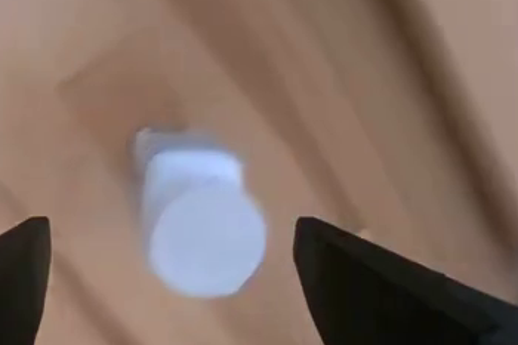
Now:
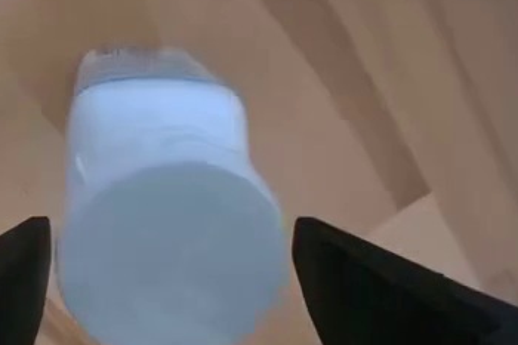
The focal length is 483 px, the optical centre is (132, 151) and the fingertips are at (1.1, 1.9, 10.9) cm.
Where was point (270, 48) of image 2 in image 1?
[254, 126]
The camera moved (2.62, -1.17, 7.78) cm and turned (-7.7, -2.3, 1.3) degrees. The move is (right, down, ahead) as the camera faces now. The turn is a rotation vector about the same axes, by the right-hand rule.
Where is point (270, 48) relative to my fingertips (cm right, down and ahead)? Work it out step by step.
In image 1: (254, 126)
Lens distortion: small
With the camera's turn undone = (254, 126) rotated by (7.7, 2.3, -1.3) degrees = (276, 56)
Shift in y = 56 - 48 = 8 px, too small to triangulate
Estimated depth ≈ 15.0 cm
Right of the camera = (x - centre x) * depth / focal length = (270 - 132) * 15.0 / 483 = 4.3 cm
Down from the camera = (y - centre y) * depth / focal length = (48 - 151) * 15.0 / 483 = -3.2 cm
Offset = (right, down, depth) - fingertips = (4.3, -3.2, 15.0) - (1.1, 1.9, 10.9) = (3.2, -5.1, 4.1) cm
Between the fingers? no
